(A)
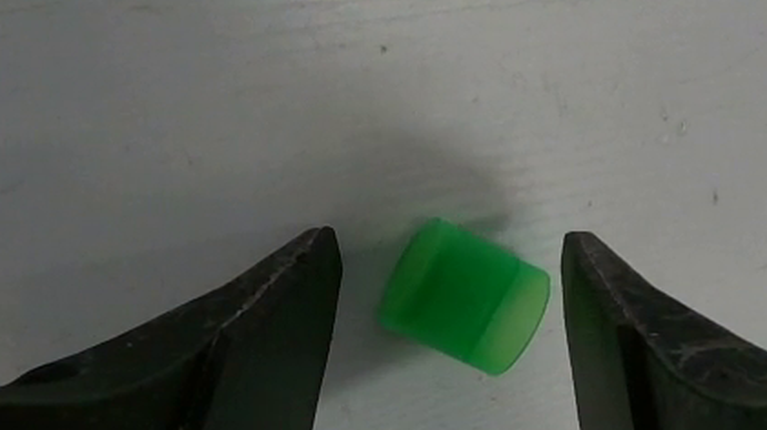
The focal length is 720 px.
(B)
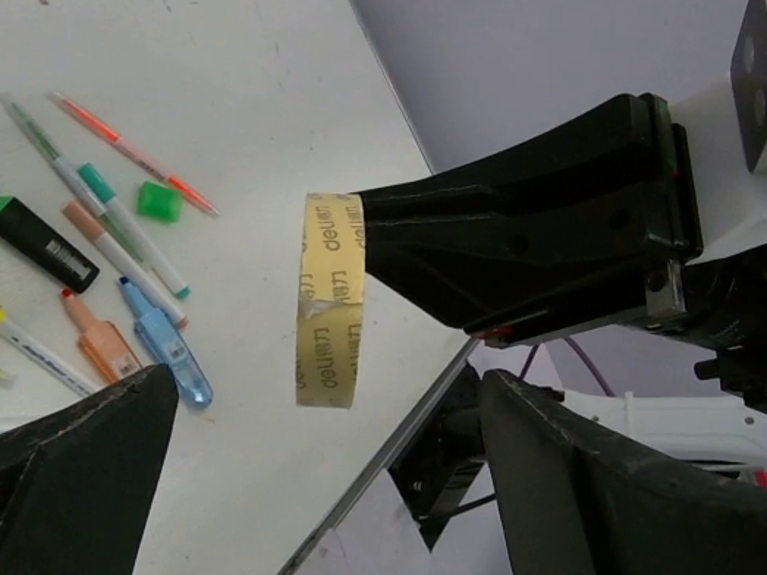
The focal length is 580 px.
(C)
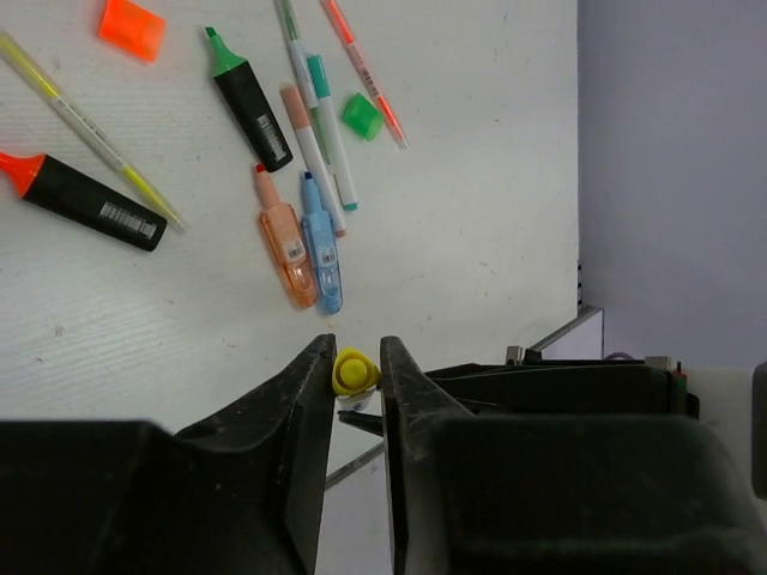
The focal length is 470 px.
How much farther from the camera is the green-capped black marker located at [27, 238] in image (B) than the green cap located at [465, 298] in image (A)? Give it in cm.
22.6
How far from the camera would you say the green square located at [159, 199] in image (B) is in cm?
45.7
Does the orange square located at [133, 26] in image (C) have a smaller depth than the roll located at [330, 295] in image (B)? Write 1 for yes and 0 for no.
0
